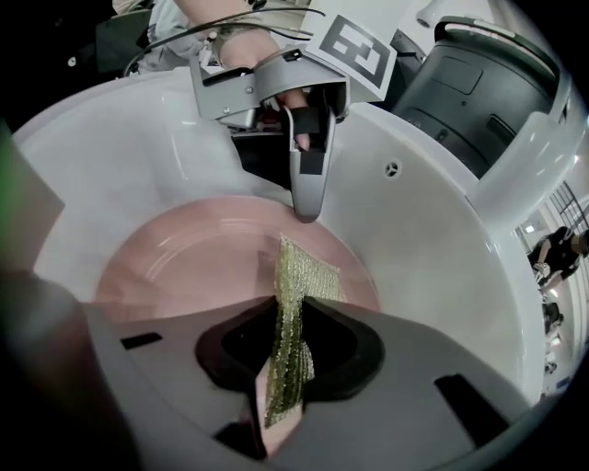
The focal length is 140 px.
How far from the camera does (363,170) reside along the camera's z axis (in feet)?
0.564

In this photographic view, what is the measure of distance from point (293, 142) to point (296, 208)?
61mm

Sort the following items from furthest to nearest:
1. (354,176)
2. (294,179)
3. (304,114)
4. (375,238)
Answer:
(354,176) > (375,238) > (294,179) > (304,114)

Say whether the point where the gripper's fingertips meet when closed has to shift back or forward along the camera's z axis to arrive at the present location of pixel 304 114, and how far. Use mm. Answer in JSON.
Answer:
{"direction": "back", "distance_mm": 21}

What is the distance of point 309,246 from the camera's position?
16.9cm

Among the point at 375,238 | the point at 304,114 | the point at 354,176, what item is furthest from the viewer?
the point at 354,176

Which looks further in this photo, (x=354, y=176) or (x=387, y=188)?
(x=354, y=176)

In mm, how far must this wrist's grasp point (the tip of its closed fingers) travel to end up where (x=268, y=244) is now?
71

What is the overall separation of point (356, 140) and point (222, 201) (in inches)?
8.41

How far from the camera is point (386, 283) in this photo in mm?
125

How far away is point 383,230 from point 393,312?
88 mm

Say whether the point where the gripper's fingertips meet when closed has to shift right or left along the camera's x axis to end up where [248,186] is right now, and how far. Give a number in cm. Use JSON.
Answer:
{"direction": "left", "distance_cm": 5.9}

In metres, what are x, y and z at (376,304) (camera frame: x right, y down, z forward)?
(0.089, 0.080, 0.124)

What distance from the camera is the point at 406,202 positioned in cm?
11.7

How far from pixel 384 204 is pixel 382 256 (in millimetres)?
59

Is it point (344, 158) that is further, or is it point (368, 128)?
point (344, 158)

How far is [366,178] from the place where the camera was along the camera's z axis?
167 millimetres

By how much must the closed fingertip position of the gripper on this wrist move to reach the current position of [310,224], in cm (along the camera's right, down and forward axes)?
(2.7, -5.9, 5.8)

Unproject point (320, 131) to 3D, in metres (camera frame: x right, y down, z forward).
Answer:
(0.021, -0.075, 0.092)

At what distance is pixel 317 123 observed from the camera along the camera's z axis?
0.291 ft

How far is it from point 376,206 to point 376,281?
88mm

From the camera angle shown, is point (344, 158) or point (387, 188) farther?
point (344, 158)

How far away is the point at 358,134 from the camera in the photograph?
18.2 centimetres

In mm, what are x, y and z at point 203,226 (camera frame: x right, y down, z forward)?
(-93, -3, 129)

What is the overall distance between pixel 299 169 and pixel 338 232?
0.123m

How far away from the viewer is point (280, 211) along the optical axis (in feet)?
0.525

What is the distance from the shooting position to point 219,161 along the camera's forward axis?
0.168 meters
